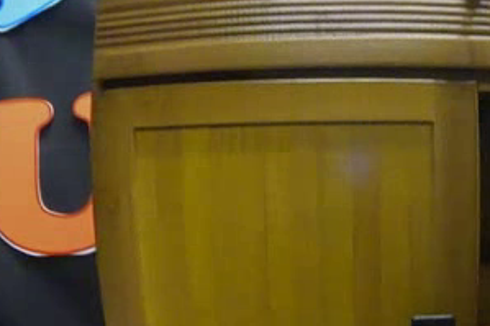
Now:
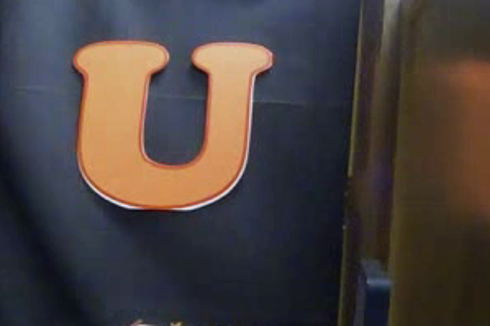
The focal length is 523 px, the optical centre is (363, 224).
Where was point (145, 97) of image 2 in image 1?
[36, 151]
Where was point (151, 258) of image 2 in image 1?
[62, 298]
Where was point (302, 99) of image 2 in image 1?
hidden
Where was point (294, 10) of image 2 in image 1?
hidden
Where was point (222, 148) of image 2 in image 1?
hidden
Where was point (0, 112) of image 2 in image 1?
out of view
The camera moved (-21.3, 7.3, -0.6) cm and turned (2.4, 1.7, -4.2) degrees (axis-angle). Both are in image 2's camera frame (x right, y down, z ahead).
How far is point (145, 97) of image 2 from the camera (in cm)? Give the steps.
Match in image 1: (36, 151)
Lens distortion: too large to triangulate
Depth ≈ 71.6 cm
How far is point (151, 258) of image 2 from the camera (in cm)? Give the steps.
Match in image 1: (62, 298)
Lens distortion: too large to triangulate
Depth ≈ 74.2 cm
